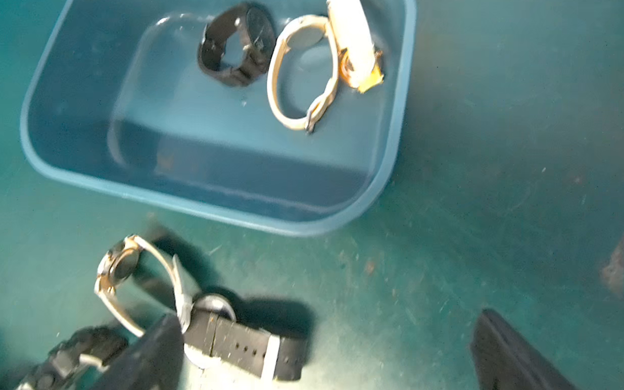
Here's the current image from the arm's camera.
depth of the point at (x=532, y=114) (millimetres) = 219
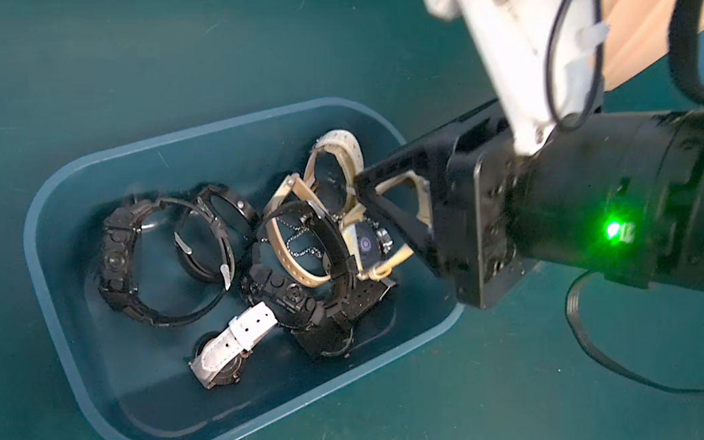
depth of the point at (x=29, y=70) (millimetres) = 301
